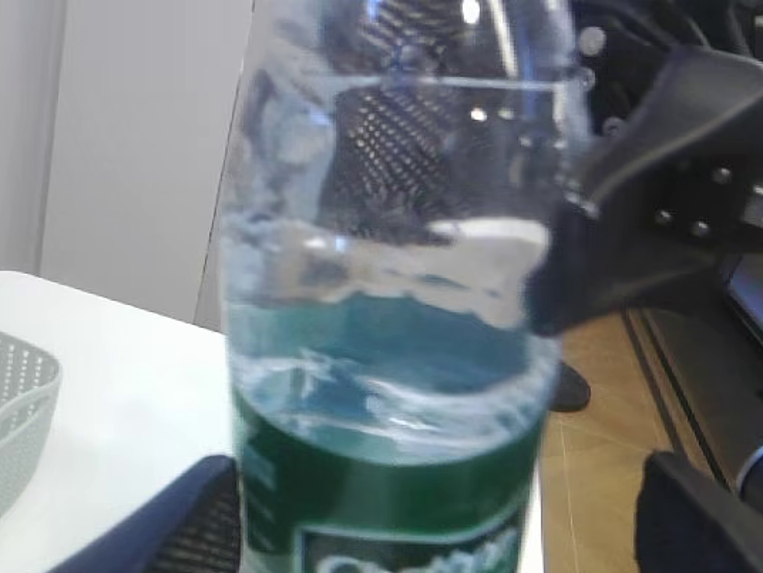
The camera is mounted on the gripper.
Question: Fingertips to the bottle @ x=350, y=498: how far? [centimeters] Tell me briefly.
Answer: 2.3 cm.

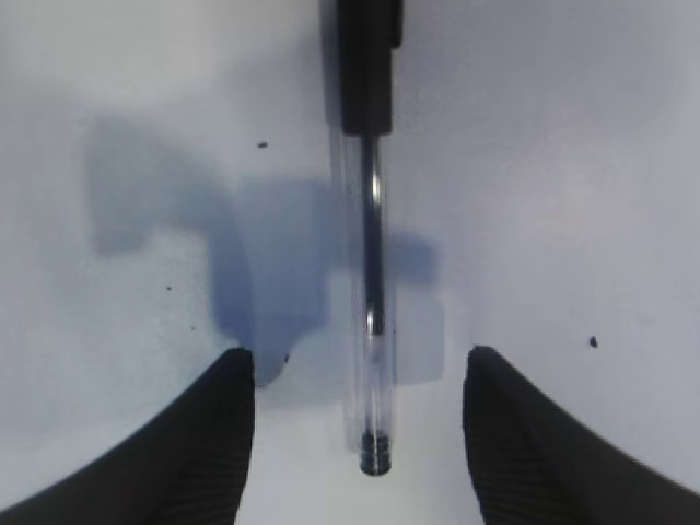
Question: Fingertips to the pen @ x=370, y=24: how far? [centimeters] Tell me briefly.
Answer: 7.5 cm.

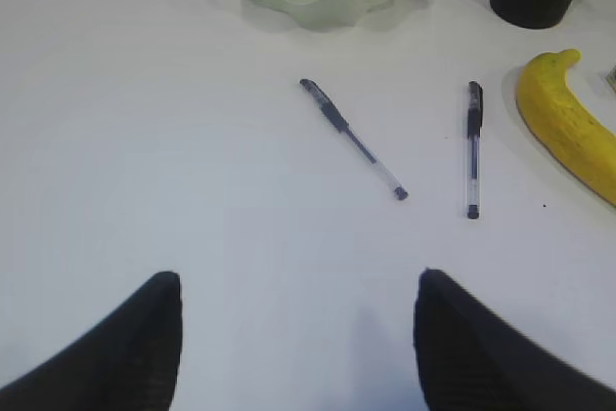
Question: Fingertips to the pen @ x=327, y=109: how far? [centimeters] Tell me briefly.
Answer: 34.6 cm.

